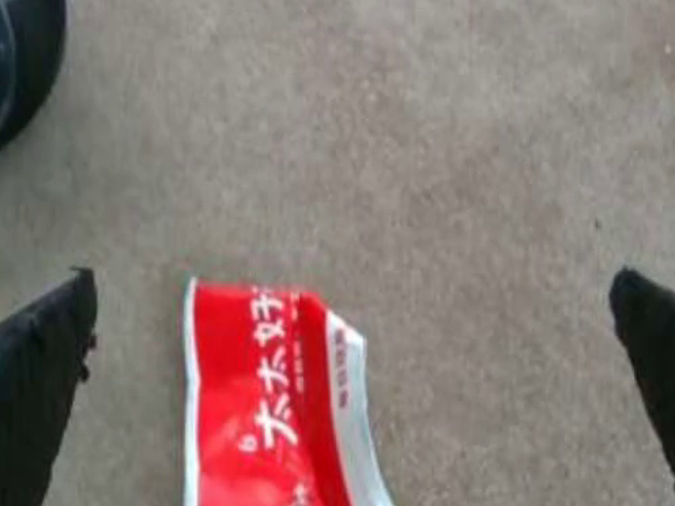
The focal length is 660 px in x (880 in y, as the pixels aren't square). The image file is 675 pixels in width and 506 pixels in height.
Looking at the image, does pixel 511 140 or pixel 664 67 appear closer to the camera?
pixel 511 140

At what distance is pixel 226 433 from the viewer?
0.343 m

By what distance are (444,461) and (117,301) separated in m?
0.209

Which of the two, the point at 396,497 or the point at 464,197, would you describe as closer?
the point at 396,497

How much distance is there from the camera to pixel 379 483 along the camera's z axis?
0.301m

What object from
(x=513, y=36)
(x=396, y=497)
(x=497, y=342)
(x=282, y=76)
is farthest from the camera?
(x=513, y=36)

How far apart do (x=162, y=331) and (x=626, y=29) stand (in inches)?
22.47

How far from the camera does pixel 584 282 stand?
0.501 meters

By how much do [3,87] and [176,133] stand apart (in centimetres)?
11.5

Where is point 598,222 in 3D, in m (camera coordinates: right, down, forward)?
(0.211, -0.018, 0.543)

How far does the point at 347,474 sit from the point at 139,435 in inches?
4.68

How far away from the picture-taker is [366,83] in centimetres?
55.9

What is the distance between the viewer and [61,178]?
1.401 feet

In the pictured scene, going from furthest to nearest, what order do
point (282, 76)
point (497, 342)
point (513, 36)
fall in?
point (513, 36), point (282, 76), point (497, 342)

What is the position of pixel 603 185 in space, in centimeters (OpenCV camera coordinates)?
(22.5, -4.2, 56.8)

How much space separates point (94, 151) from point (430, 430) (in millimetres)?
263

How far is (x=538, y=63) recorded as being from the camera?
64.2 cm

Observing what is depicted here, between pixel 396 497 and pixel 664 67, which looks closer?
pixel 396 497

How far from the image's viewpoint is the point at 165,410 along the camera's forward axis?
36.2 cm

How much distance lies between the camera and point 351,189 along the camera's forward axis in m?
0.490

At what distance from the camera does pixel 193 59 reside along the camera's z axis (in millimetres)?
519

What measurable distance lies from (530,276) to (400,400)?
0.470ft

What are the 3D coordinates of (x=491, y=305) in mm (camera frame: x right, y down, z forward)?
(108, 28, 466)
